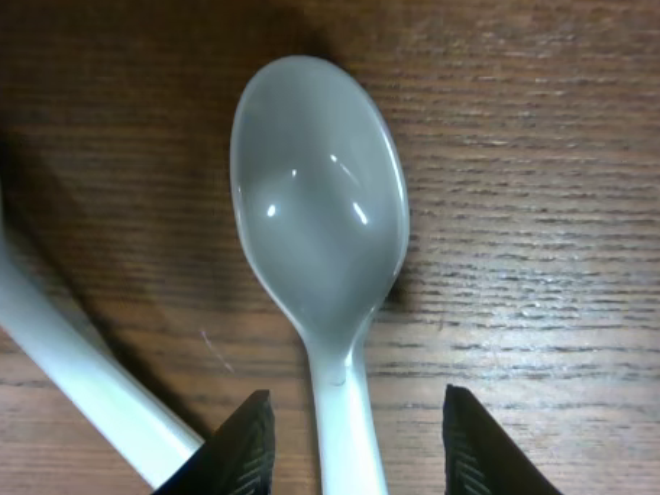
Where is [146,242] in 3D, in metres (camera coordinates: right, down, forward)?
(-0.039, -0.001, 0.102)

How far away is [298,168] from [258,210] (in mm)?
12

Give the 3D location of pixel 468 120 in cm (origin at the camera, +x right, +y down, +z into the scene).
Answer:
(2.7, -2.5, 9.1)

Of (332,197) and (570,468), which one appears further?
(570,468)

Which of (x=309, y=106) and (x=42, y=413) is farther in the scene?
(x=42, y=413)

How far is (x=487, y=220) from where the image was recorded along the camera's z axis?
0.099 m

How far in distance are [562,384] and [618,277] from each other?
0.104 ft

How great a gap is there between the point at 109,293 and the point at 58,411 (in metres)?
0.041

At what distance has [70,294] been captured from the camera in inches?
4.26

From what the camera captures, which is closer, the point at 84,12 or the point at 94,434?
the point at 84,12

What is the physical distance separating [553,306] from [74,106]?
0.110 metres

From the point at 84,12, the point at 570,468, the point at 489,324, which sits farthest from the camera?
the point at 570,468

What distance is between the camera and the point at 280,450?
5.04 inches

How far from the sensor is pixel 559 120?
3.51 inches

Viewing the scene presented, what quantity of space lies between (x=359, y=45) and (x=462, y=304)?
6.0cm

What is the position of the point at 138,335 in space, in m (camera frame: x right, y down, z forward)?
(-0.045, 0.021, 0.113)

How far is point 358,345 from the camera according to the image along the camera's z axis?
11.0 centimetres

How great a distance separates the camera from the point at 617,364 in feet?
0.373

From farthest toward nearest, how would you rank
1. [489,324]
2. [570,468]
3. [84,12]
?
[570,468] > [489,324] > [84,12]

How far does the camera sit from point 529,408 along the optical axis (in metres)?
0.121

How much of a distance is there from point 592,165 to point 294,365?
0.263 feet

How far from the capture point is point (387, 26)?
8.3 cm

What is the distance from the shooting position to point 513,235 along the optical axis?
3.93 inches
